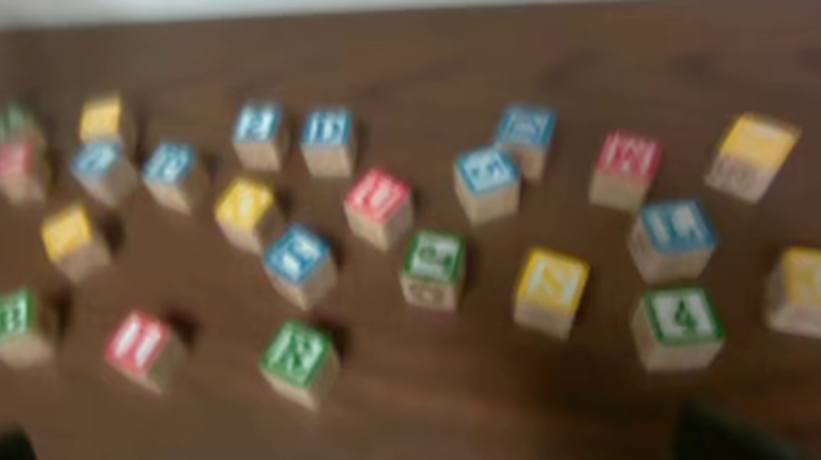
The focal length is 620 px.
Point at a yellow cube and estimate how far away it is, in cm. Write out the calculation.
Location: (554, 277)
Endpoints: (536, 328), (561, 254)
Span in the image = √((561 - 536)² + (328 - 254)²) = 78 px
True span ≈ 4.2 cm
Distance from the camera = focal length · true span / span in the image = 620 · 4.2 / 78 = 33.4 cm
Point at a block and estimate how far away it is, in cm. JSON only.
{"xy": [816, 281], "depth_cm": 29.6}
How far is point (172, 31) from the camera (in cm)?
56.5
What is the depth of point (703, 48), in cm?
43.2
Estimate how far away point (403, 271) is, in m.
0.344
